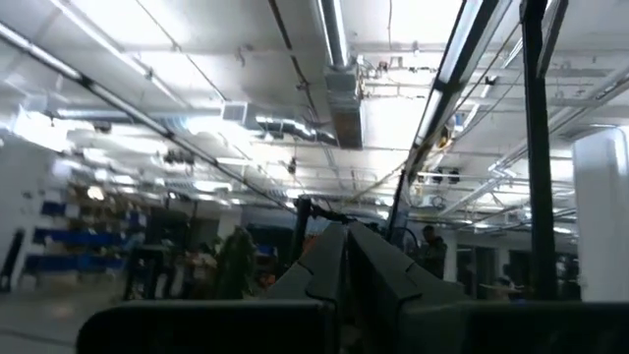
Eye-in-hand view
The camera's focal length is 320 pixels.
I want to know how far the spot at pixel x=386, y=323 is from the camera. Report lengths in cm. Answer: The camera is 6.6 centimetres from the spot at pixel x=386, y=323.
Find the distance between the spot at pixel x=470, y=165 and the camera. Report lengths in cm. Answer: Estimated at 478.8 centimetres.
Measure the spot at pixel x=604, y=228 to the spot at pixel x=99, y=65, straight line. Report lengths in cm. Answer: Roughly 570.9 centimetres.
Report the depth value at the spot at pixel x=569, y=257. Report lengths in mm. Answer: Its depth is about 4473 millimetres.
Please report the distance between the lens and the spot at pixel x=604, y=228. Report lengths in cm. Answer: It's roughly 324.5 centimetres from the lens.
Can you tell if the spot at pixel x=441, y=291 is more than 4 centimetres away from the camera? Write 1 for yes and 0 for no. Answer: 1
